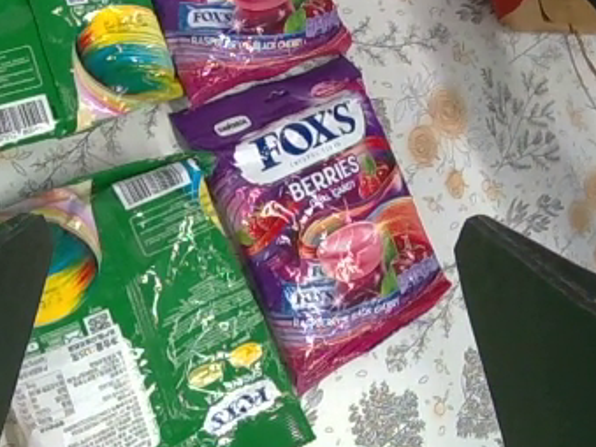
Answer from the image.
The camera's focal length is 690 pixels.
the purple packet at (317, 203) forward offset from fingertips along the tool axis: 15 cm
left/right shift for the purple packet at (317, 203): 3 cm to the right
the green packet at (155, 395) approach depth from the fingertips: 3 cm
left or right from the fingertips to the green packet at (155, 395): left
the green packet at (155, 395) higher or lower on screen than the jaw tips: lower
